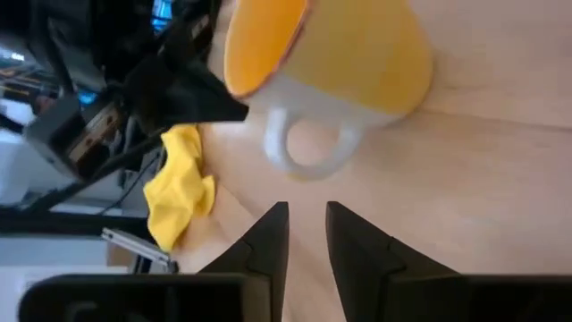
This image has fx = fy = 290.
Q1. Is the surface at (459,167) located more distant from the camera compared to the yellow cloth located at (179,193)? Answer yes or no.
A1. No.

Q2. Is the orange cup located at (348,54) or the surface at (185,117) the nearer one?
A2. orange cup located at (348,54)

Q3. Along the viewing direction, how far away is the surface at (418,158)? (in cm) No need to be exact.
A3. 17

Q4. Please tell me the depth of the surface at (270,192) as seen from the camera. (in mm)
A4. 298

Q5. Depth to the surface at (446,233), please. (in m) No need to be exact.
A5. 0.15

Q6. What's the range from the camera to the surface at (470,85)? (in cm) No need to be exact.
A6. 15

